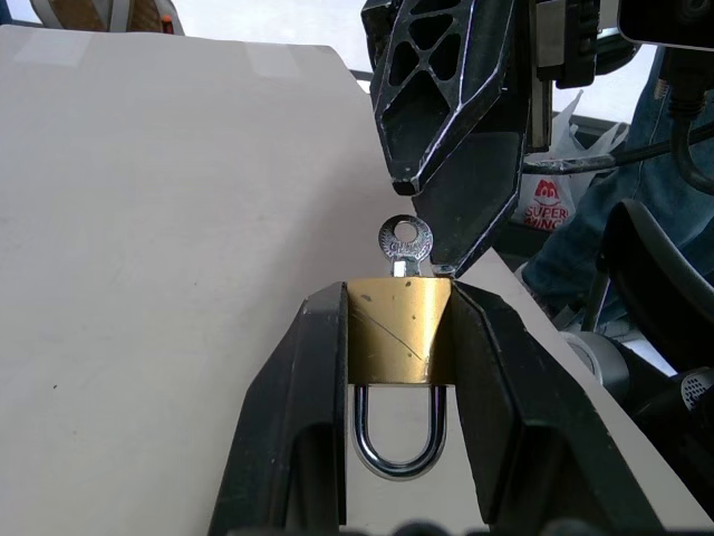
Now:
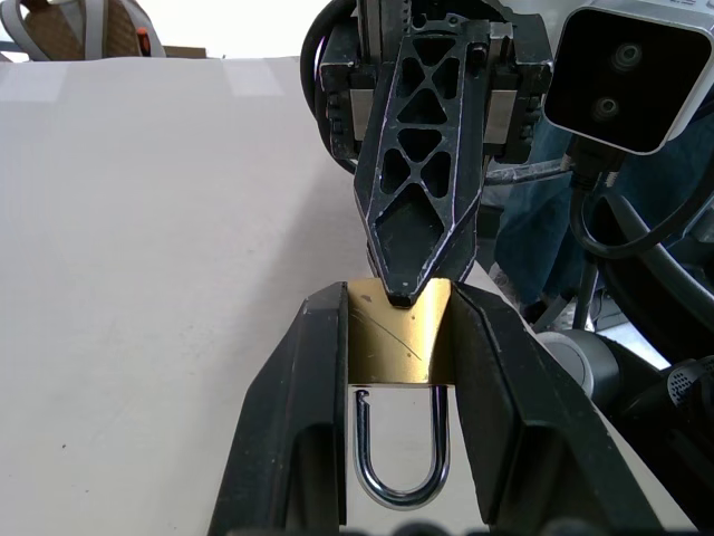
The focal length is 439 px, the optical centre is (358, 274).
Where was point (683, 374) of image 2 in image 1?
[697, 380]
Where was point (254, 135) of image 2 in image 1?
[273, 112]
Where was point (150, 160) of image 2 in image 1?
[166, 126]
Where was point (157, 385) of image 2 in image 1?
[158, 335]
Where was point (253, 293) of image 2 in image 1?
[263, 256]
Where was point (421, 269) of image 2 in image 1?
moved
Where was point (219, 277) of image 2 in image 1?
[228, 238]
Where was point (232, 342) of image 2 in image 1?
[238, 300]
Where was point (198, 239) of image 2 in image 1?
[209, 202]
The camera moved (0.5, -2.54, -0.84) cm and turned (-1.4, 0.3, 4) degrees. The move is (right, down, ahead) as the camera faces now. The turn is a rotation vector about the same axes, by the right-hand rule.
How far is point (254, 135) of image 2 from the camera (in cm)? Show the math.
Match in image 1: (273, 112)
Lens distortion: small
Corrected for the turn = (273, 112) rotated by (1.4, -0.3, -4) degrees = (258, 106)
Shift in y = 106 - 135 = -29 px
Pixels from centre = 106 - 274 = -168 px
Depth = (focal length * move down - pixels from centre * move ahead) / shift = (439 * (-2.54) - (-168) * (-0.84)) / (-29) = (-1115.06 - 141.12) / (-29) = -1256.18 / (-29) = 43.3 cm
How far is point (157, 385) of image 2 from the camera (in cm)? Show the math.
Match in image 1: (158, 335)
Lens distortion: small
Corrected for the turn = (158, 335) rotated by (1.4, -0.3, -4) degrees = (160, 338)
Shift in y = 338 - 385 = -47 px
Pixels from centre = 338 - 274 = 64 px
Depth = (focal length * move down - pixels from centre * move ahead) / shift = (439 * (-2.54) - 64 * (-0.84)) / (-47) = (-1115.06 - (-53.76)) / (-47) = -1061.3 / (-47) = 22.6 cm
